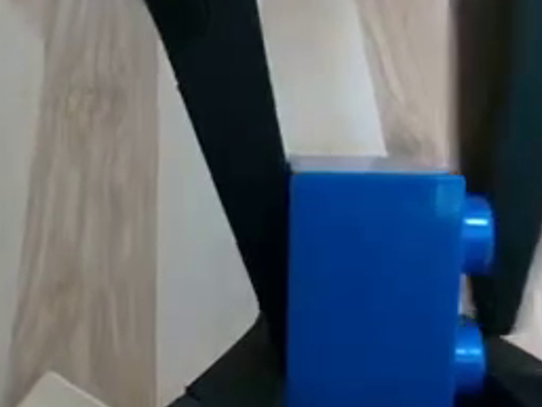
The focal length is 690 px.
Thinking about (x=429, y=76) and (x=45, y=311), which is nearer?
(x=45, y=311)

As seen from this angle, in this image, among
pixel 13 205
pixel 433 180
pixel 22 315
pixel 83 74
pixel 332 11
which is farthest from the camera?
pixel 332 11

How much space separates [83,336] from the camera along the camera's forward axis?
0.727 feet

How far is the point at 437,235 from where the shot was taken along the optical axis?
0.07 m

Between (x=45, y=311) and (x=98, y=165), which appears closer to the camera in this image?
(x=45, y=311)

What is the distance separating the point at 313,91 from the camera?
0.28m

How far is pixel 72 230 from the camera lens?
0.798 ft

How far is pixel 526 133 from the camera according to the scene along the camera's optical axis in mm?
83

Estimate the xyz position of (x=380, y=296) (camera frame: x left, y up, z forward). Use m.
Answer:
(-0.012, -0.010, 0.076)

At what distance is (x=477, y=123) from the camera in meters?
0.09

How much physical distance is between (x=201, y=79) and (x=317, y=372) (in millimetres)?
37

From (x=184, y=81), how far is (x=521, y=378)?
0.175ft

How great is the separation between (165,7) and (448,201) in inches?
1.56

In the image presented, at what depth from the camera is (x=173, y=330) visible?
0.22 metres

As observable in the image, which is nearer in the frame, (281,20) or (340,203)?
(340,203)

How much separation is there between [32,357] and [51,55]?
5.21 inches

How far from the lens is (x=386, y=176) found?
76 millimetres

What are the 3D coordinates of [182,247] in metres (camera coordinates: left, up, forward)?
(0.030, -0.016, 0.239)

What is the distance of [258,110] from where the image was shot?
0.08 m

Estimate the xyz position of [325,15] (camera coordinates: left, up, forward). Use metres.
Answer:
(-0.025, 0.083, 0.305)

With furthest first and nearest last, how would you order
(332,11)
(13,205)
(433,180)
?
(332,11) → (13,205) → (433,180)

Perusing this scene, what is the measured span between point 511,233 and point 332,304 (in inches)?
1.02

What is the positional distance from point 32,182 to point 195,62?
0.19m
